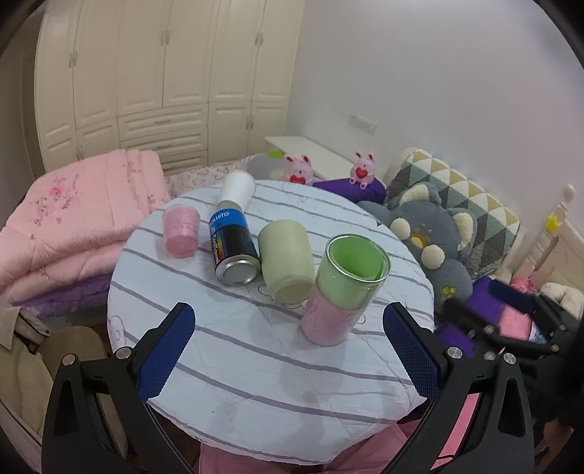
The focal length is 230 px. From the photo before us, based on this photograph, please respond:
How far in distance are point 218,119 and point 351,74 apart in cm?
117.2

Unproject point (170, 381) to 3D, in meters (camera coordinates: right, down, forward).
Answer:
(-0.134, 0.161, 0.190)

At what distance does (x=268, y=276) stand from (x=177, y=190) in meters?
1.26

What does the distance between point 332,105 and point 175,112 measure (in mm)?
1270

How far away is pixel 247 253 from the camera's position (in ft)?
0.96

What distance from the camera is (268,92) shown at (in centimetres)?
180.2

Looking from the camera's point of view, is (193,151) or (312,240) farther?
(193,151)

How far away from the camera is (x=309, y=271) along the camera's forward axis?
0.29 m

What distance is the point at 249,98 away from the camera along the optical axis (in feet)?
5.79

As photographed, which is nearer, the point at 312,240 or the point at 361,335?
the point at 361,335

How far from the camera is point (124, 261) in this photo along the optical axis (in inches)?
12.10

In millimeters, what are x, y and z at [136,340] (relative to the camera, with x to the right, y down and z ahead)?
(-194, 129, 215)

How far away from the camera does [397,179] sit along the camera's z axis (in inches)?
39.76

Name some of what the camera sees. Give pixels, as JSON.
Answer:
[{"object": "plain white wall", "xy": [440, 69]}, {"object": "low white shelf", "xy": [310, 151]}]

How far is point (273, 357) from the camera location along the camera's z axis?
0.24 m

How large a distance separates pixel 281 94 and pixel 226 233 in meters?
2.07

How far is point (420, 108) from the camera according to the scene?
3.195ft

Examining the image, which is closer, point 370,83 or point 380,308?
point 380,308
